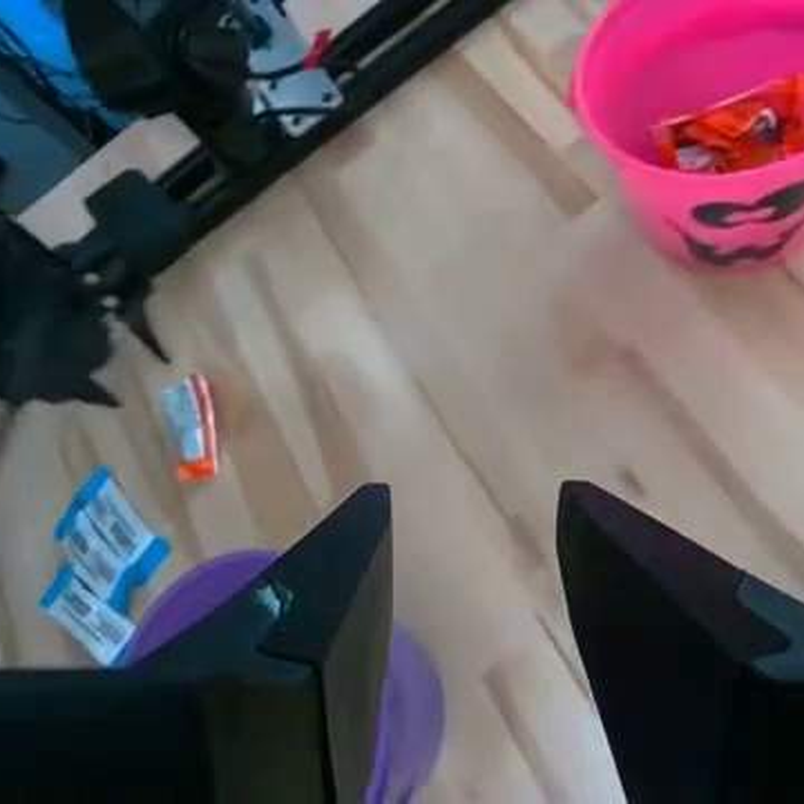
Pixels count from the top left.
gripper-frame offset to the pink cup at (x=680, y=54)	right 5.2 inches / up 3.7 inches / forward 14.1 inches
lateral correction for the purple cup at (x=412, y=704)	left
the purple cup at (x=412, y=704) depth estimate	12.9 inches
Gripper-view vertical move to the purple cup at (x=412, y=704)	down
